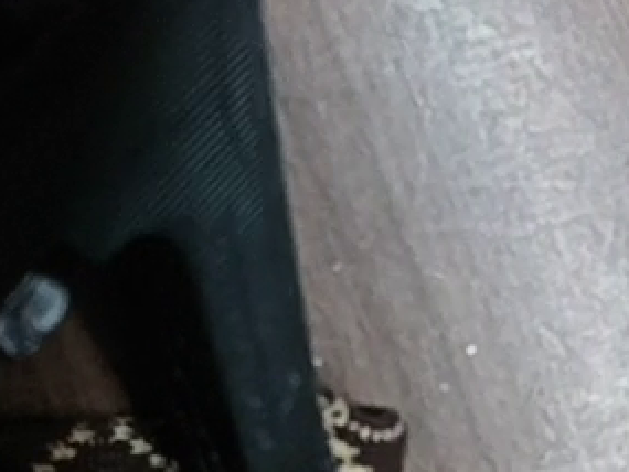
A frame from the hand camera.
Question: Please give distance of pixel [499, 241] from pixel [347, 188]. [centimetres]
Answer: 2.3

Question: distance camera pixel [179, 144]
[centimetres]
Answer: 4.5

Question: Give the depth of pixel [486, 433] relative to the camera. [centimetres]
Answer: 9.9

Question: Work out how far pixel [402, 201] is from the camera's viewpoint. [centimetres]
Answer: 10.3

